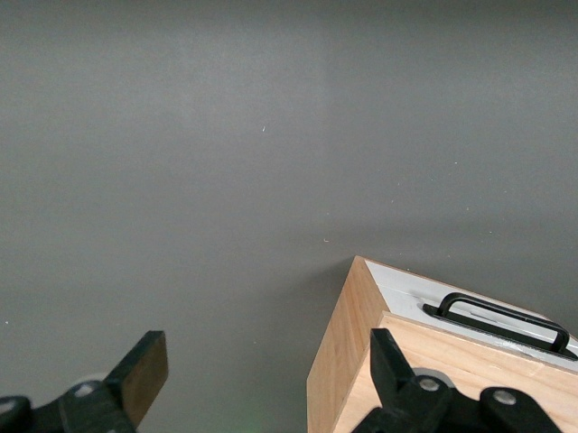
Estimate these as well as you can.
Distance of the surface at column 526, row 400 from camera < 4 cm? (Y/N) N
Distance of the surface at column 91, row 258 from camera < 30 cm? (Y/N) N
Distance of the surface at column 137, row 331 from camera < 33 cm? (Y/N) N
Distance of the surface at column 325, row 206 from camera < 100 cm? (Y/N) Y
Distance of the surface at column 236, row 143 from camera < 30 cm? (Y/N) N
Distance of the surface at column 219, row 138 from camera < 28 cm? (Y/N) N
